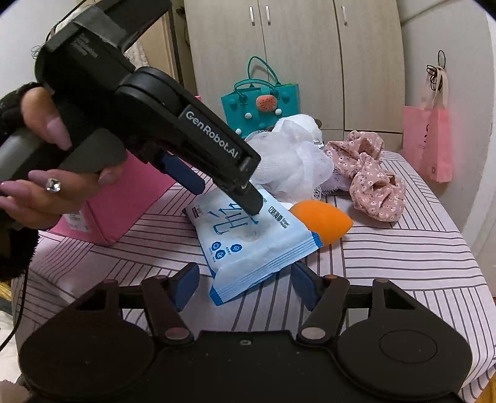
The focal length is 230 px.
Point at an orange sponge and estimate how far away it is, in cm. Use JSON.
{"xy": [322, 222], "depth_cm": 16.5}
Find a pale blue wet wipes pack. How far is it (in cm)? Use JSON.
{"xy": [248, 238], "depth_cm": 16.3}
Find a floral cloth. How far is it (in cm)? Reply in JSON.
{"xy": [372, 179], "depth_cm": 18.9}
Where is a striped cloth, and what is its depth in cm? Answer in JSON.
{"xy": [403, 263], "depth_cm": 15.4}
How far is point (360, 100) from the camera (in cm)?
90.2
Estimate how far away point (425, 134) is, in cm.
63.8
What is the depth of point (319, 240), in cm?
15.5
